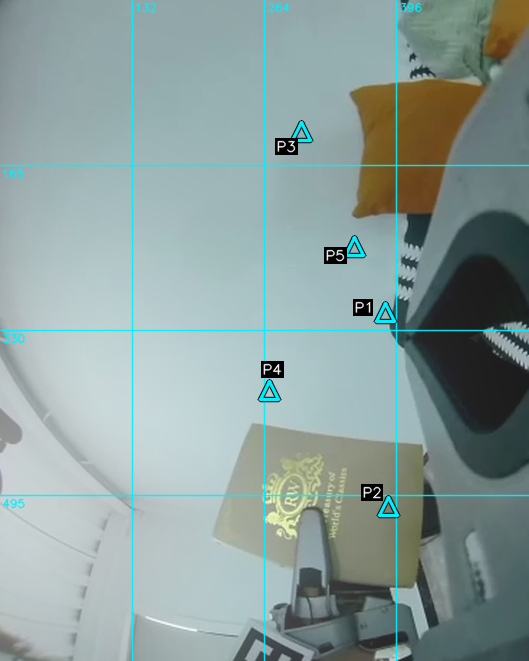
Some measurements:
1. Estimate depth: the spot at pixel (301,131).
The camera depth at the spot at pixel (301,131) is 0.453 m.
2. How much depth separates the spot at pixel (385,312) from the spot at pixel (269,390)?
With the spot at pixel (385,312) set to zero depth, the spot at pixel (269,390) sits at 0.208 m.
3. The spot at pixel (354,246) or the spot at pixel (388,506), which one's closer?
Of the spot at pixel (388,506) and the spot at pixel (354,246), the camera is closer to the spot at pixel (388,506).
